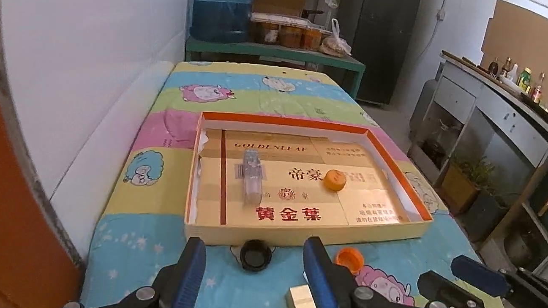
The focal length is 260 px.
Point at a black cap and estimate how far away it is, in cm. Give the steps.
Position in the image: (255, 254)
Endpoints: (239, 255), (271, 255)
Size in the image = 271 - 239 = 32 px
Physical size: about 3.0 cm
Depth = focal length * physical size / size in the image = 260 * 3.0 / 32 = 24.4 cm
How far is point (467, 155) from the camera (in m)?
1.12
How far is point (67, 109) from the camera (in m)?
0.18
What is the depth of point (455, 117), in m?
1.11
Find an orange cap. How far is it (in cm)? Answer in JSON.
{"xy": [335, 180], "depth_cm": 33.4}
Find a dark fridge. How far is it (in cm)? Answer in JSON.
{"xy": [380, 24], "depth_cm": 167.9}
